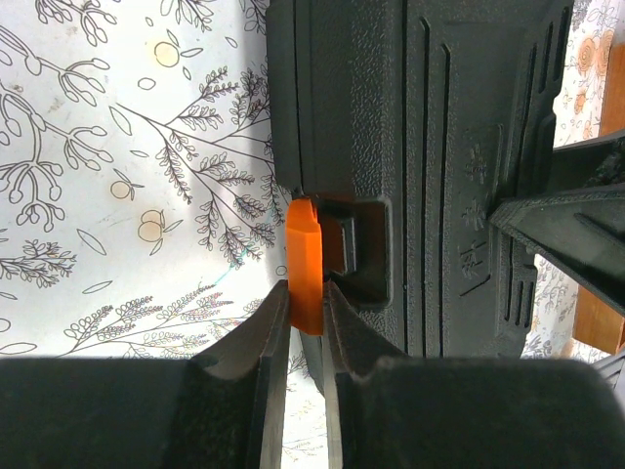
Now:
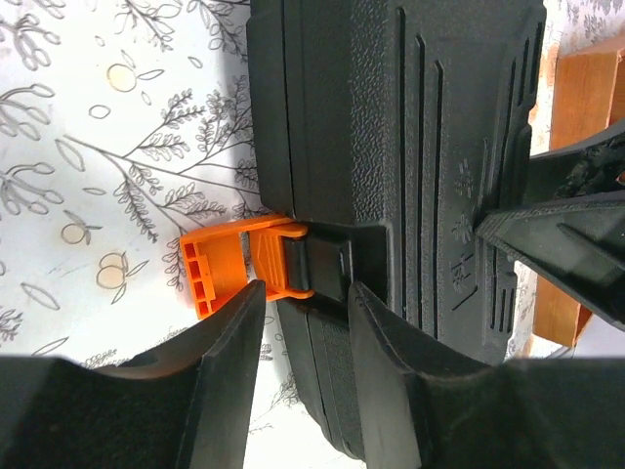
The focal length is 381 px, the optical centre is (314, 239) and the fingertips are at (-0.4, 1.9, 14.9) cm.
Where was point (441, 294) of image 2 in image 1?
[448, 278]
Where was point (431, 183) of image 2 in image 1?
[436, 165]
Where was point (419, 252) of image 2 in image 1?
[423, 233]
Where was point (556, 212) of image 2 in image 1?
[573, 201]
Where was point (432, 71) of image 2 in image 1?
[437, 54]
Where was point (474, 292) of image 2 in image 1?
[486, 280]
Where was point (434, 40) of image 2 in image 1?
[440, 23]
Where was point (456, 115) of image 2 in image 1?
[466, 99]
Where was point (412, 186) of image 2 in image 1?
[415, 166]
